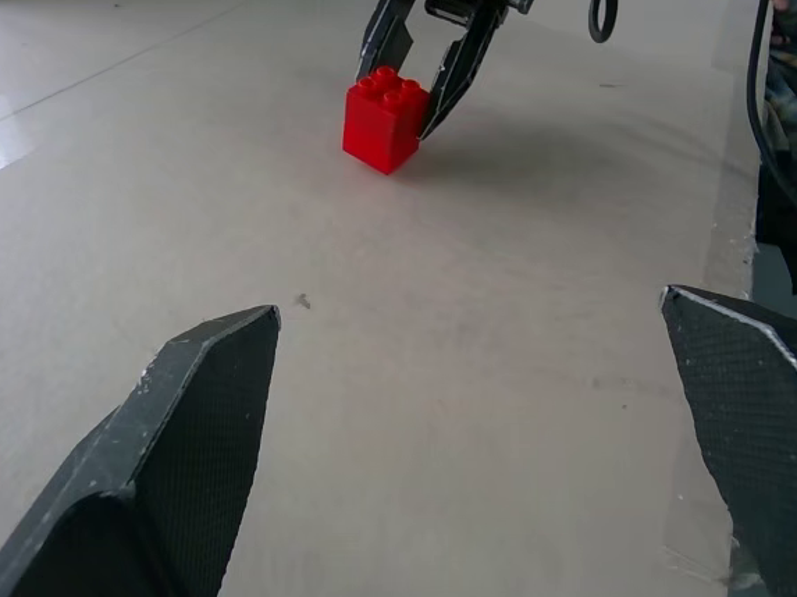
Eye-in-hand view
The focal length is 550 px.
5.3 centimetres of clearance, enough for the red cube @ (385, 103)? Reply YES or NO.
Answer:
YES.
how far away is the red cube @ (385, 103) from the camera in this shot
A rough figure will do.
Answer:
0.27 metres.
